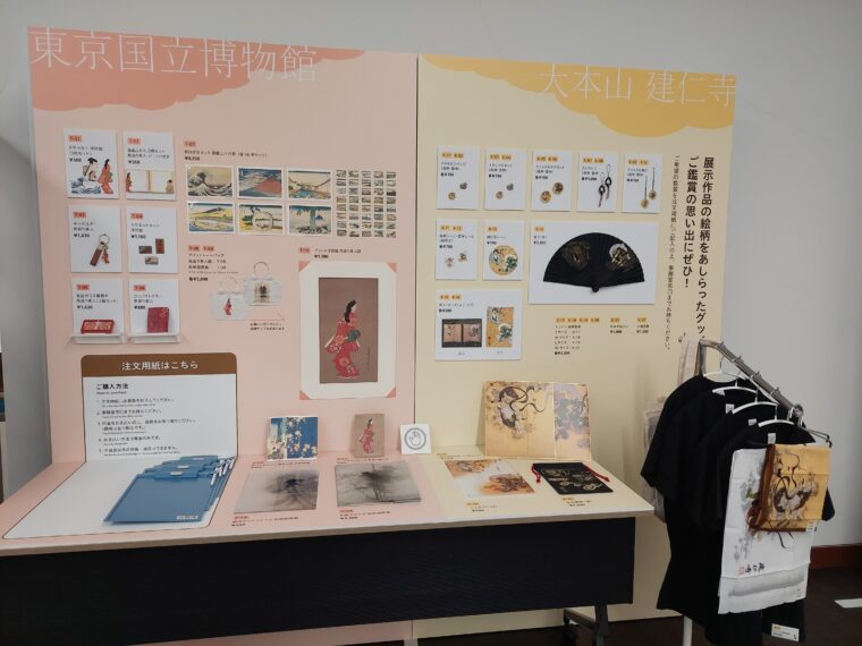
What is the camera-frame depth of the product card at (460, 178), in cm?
207.9
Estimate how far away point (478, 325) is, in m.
2.145
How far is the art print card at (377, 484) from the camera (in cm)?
181.6
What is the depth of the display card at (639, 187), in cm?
218.8
